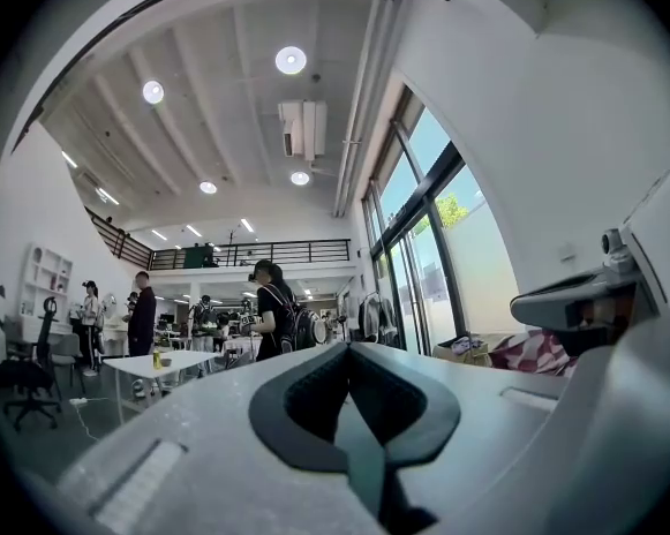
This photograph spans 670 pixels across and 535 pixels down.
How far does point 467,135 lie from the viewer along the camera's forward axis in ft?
3.250

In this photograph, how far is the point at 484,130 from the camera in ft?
2.687

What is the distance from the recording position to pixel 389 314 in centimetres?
326.9

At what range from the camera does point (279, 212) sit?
495.7 centimetres

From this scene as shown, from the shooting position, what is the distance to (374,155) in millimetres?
3357

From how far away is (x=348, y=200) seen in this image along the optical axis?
5083 mm

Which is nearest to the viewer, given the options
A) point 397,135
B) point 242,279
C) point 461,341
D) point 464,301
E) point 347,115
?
point 461,341

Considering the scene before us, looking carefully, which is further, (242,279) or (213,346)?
(242,279)

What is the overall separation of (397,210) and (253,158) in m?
3.775

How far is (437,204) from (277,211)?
171.49 inches

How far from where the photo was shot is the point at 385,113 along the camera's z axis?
2397 mm

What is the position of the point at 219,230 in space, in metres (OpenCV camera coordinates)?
(-3.415, -1.071, 4.626)

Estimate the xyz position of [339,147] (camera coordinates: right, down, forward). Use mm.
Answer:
(81, -2936, 3723)

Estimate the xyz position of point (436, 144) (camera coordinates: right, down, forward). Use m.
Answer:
(1.280, -1.566, 1.723)

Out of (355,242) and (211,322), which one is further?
(355,242)

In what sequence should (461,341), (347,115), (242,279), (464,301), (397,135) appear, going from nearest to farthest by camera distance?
(461,341) → (464,301) → (397,135) → (347,115) → (242,279)

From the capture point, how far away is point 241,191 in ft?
15.369

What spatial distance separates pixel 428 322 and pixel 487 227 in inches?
62.25

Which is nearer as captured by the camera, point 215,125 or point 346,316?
point 215,125

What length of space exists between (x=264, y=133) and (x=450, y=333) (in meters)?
5.112

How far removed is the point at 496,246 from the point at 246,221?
5.451 meters

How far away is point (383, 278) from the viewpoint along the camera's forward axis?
3956 millimetres

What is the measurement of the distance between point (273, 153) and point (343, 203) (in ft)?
7.951
